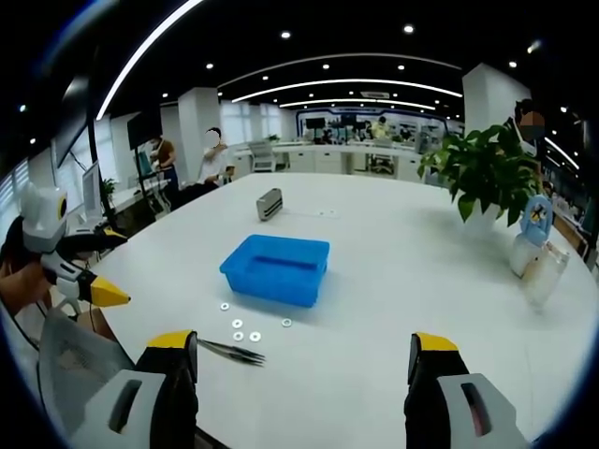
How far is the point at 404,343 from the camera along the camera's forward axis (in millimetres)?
221

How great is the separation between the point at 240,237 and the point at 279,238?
0.575 ft

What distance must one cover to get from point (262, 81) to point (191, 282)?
5542 millimetres

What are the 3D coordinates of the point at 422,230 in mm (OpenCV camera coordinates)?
(339, -23, 480)

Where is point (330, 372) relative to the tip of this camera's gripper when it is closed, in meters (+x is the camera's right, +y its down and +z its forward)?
(0.032, 0.103, 0.077)

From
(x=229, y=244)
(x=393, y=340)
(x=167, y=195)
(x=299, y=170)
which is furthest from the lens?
(x=299, y=170)

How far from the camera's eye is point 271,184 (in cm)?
95.1

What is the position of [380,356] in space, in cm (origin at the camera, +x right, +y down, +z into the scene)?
(10.4, 15.5, 21.2)

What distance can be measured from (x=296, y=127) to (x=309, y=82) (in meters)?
2.073

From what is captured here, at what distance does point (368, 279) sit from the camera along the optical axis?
34.4cm

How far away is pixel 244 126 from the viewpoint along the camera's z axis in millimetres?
5314

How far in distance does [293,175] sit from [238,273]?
90.5cm

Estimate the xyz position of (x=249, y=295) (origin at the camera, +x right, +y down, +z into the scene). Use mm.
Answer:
(-91, 98, 328)

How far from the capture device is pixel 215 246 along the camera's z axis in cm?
47.8

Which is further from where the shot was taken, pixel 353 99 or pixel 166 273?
pixel 353 99

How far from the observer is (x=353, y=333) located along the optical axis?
250 mm

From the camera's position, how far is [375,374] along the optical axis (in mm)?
190

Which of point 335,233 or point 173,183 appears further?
point 173,183

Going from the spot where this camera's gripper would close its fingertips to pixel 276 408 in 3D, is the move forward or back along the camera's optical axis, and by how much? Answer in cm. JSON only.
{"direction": "forward", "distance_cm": 3.7}

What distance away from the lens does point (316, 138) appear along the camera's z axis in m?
5.070

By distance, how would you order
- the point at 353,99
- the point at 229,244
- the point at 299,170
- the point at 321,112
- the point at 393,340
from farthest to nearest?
the point at 321,112
the point at 353,99
the point at 299,170
the point at 229,244
the point at 393,340

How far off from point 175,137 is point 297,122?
12.643ft

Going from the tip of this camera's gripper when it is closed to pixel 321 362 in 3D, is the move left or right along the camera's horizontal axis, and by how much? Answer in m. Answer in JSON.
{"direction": "right", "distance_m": 0.021}

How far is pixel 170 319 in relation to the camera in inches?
10.71

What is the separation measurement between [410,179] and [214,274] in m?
2.635

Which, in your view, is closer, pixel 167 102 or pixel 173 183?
pixel 173 183

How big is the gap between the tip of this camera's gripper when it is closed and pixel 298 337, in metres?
0.149
